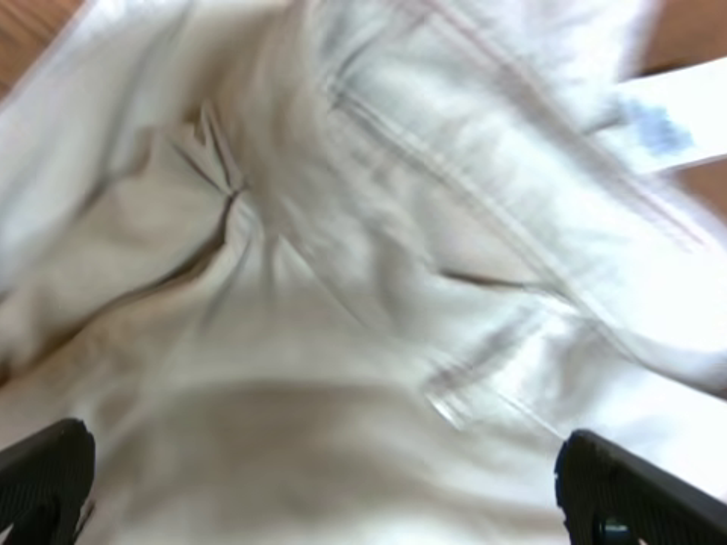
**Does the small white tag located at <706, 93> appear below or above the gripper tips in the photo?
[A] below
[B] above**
B

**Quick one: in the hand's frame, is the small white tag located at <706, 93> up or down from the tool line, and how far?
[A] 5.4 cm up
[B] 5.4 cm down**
A

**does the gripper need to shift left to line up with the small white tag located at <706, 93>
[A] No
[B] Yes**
A

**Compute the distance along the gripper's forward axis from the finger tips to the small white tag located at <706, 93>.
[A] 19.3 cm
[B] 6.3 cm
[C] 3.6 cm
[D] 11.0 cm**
D

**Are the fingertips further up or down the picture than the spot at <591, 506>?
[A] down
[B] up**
B

